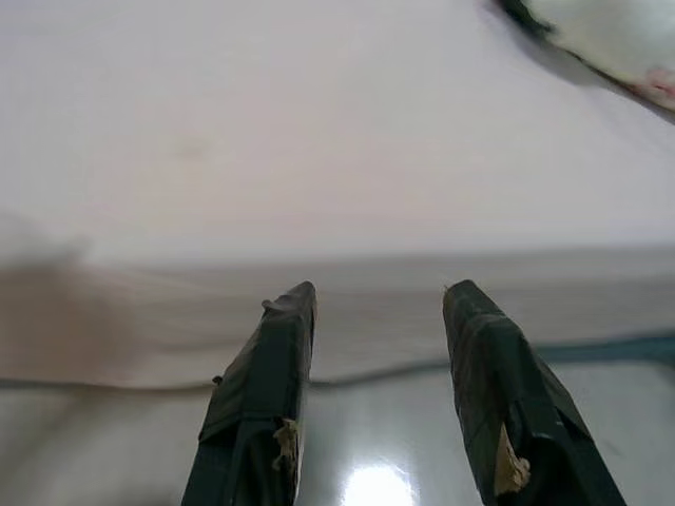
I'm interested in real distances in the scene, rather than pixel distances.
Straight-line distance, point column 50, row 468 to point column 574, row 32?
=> My estimate is 105.2 centimeters.
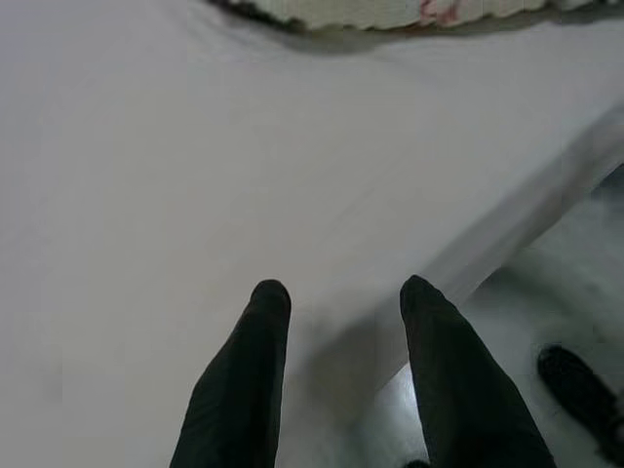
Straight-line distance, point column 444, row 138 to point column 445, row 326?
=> My estimate is 23.8 centimeters.
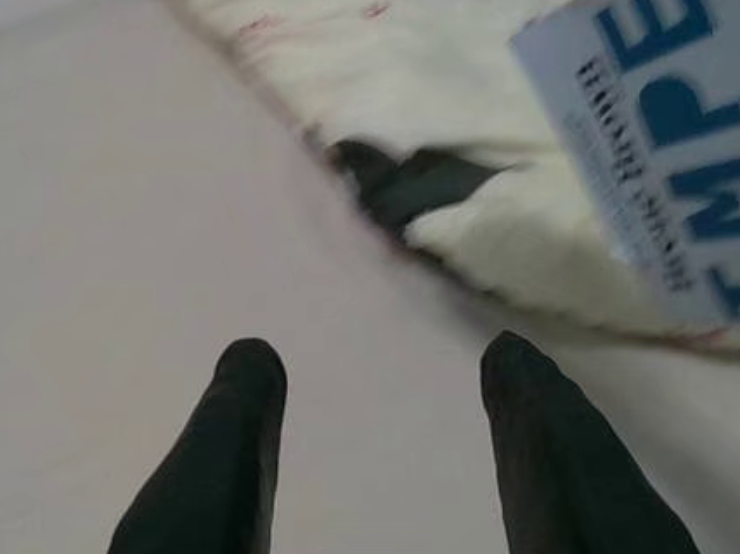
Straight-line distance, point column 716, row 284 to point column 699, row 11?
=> My estimate is 11.9 centimeters.
